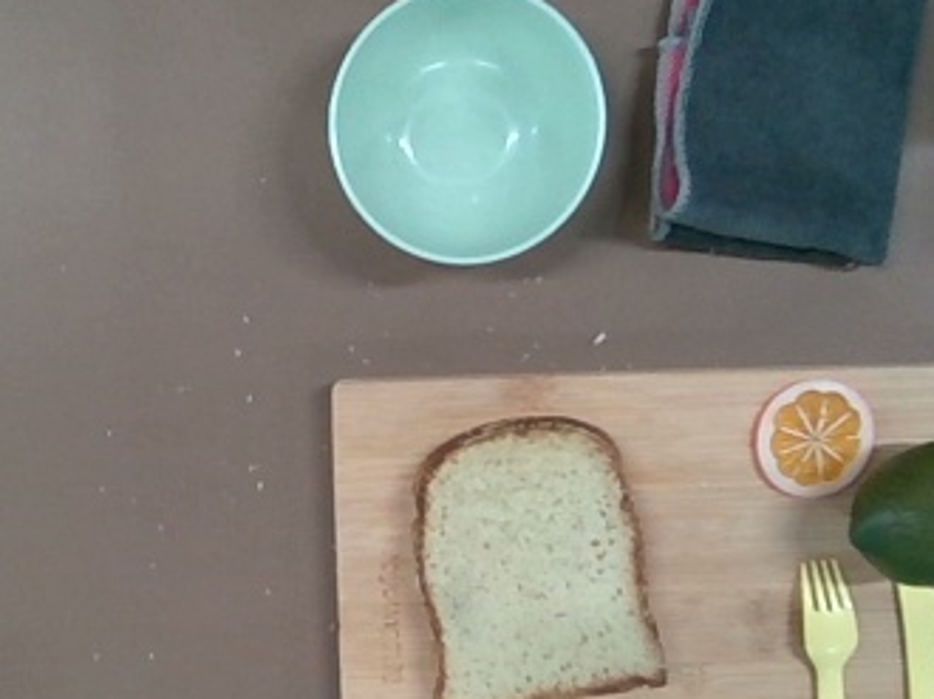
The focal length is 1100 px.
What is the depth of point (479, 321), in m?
0.541
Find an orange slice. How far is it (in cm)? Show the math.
Pixel: (816, 437)
Endpoints: (757, 438), (873, 438)
Apparent size = 873 − 757 = 116 px
Real size ≈ 5.5 cm
Distance = focal length × real size ÷ apparent size = 1100 × 5.5 ÷ 116 = 52.2 cm
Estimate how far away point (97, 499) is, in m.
0.564
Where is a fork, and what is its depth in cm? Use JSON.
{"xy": [830, 624], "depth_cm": 53.5}
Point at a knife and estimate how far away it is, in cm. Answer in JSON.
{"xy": [924, 621], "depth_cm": 54.0}
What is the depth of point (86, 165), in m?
0.536
